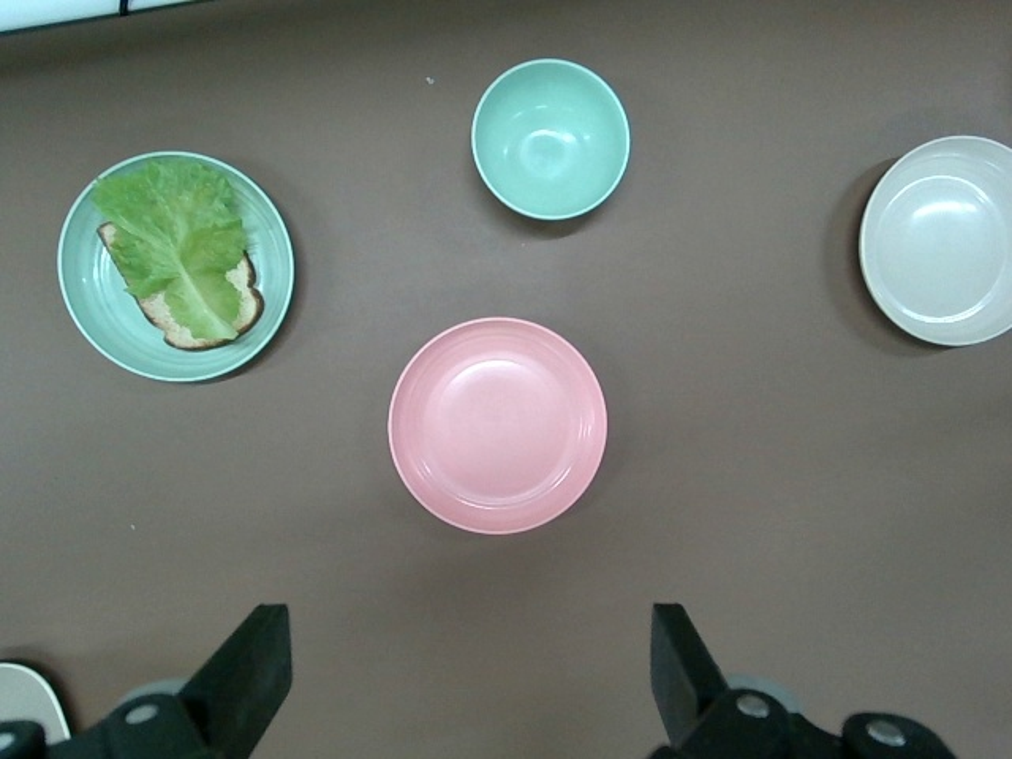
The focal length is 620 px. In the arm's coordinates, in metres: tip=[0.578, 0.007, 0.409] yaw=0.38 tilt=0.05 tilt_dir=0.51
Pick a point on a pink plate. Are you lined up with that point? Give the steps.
Pink plate: pixel (497, 430)
Where the gripper would land: (476, 418)
Error right in the picture ≈ 0.019 m
Error up in the picture ≈ -0.012 m
Picture right, in the arm's axes = (cos(yaw), sin(yaw)) = (cos(0.38), sin(0.38)) = (0.929, 0.371)
Picture up, in the arm's axes = (-sin(yaw), cos(yaw)) = (-0.371, 0.929)
Move = error right × picture right + error up × picture up = 0.019 × (0.929, 0.371) + (-0.012) × (-0.371, 0.929) = (0.022, -0.004) m
Goal = tip + move = (0.578, 0.007) + (0.022, -0.004) = (0.600, 0.003) m
Length of the move = √(0.022² + (-0.004)²) = 0.022 m
Lined up (within 0.02 m)? 0.022 ≥ 0.02, so no
